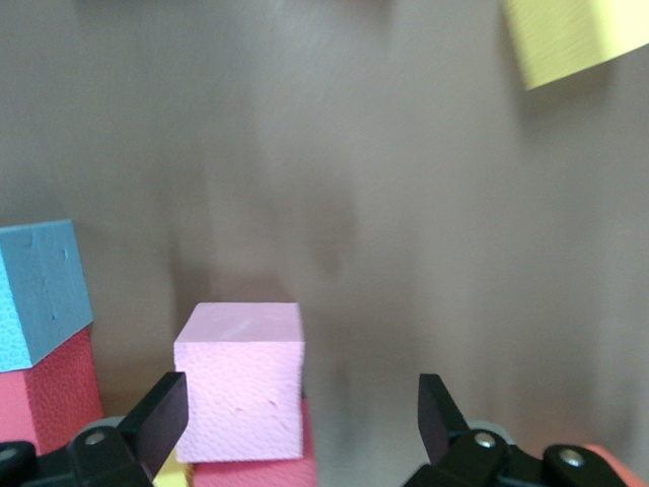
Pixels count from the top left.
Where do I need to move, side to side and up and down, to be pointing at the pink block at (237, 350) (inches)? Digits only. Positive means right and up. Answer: [-1.2, 0.6]
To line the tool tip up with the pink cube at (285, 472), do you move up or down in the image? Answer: down
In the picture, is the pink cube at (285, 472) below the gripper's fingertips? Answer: yes
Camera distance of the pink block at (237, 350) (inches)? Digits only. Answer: 6.8
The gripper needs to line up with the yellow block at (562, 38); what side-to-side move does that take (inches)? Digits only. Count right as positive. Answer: 5.3
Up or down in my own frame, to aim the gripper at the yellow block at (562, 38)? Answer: up
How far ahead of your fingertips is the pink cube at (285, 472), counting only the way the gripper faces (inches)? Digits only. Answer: 0.8
